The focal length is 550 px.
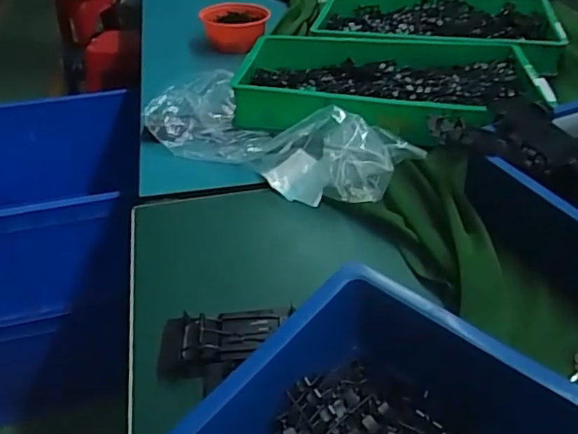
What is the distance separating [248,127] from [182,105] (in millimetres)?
193

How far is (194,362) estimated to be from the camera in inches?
23.80

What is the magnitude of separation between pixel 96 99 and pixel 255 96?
0.669 m

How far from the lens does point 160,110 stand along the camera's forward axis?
3.448 ft

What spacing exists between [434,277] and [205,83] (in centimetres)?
66.3

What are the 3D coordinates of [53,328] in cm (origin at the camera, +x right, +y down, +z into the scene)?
(-53.0, 25.1, 124.4)

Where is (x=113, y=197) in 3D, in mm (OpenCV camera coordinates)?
(-347, -38, 1089)

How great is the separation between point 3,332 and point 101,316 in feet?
0.697

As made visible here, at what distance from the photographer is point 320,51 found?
45.95 inches

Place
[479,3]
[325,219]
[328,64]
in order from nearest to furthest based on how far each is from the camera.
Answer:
1. [325,219]
2. [328,64]
3. [479,3]

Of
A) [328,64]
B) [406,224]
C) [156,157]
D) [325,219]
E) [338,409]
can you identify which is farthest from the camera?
[328,64]

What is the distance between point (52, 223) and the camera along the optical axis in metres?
1.079

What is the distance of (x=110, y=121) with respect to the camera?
54.54 inches

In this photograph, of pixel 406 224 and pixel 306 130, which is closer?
pixel 406 224

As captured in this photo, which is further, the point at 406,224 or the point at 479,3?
the point at 479,3

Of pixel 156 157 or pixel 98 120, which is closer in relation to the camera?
pixel 156 157

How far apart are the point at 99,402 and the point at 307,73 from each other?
950 millimetres

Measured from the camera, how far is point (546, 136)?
0.761m

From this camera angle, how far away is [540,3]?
1198 mm

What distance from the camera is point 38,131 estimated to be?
4.582 ft

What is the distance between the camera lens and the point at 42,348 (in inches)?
50.06

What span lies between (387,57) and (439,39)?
0.111 meters

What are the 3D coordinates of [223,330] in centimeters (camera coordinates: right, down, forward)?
(-7.5, 13.0, 63.3)
